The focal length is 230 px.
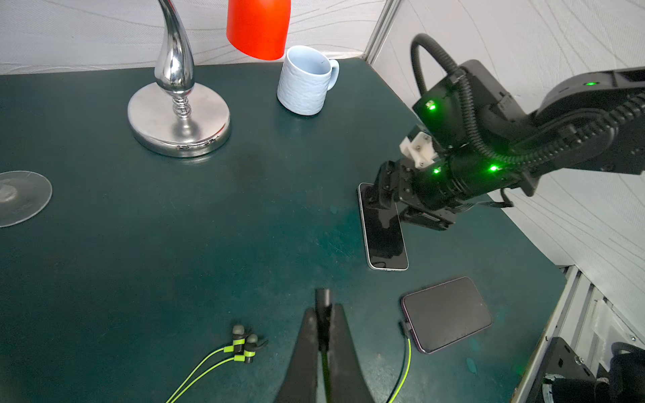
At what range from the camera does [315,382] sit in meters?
0.063

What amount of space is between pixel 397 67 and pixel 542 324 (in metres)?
0.665

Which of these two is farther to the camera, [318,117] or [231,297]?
[318,117]

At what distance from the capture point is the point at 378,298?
0.327 meters

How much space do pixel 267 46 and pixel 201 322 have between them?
31.8cm

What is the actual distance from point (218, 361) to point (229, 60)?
1.696 feet

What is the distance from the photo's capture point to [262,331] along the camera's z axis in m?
0.265

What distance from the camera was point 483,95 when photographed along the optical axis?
0.617 feet

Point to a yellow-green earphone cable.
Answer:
(409, 360)

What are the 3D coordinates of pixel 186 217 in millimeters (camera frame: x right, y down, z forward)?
(-177, 29, 303)

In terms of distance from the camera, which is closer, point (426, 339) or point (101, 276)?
point (101, 276)

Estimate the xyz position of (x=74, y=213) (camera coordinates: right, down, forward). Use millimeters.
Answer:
(-290, 21, 267)

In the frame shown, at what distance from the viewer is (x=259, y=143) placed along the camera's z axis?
0.403m

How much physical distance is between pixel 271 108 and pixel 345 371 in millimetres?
458

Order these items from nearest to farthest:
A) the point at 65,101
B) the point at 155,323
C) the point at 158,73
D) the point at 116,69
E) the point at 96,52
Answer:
the point at 155,323 → the point at 158,73 → the point at 65,101 → the point at 96,52 → the point at 116,69

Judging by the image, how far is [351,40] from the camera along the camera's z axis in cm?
66.0

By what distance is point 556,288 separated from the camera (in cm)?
44.2

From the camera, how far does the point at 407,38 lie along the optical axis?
0.641 metres
